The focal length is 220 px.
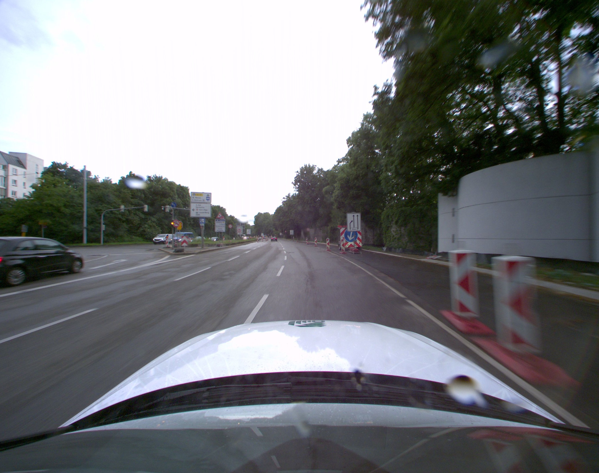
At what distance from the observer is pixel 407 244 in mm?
20387

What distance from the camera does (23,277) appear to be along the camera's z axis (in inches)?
275

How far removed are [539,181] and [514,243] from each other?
238 cm

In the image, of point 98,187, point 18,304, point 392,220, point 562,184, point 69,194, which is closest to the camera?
point 18,304

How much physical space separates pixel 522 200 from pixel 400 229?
12243 mm

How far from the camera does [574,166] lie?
25.7 feet

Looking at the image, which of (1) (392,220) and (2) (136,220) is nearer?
(1) (392,220)

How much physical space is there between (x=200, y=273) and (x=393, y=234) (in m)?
17.9

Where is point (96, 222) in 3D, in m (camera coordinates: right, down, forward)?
(-33.10, -2.03, 35.77)

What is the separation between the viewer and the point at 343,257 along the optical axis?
50.0ft

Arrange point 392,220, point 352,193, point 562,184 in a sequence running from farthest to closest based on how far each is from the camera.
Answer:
point 352,193 → point 392,220 → point 562,184

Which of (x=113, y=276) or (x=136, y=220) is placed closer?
(x=113, y=276)

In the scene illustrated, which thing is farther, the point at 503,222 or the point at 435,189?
the point at 435,189

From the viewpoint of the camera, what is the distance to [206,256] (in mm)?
15875

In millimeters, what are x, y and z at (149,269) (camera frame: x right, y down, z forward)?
(-6714, 1481, 9777)

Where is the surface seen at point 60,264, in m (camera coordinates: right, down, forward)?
(-8.81, 1.06, 8.11)

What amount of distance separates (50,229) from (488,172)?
2044 inches

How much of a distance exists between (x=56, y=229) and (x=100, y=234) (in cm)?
486

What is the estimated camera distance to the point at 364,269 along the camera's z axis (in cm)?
978

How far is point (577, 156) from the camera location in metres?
7.84

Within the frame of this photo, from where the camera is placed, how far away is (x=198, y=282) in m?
7.30

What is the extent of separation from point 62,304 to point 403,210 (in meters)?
21.5

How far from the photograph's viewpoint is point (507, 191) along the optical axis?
8945 mm
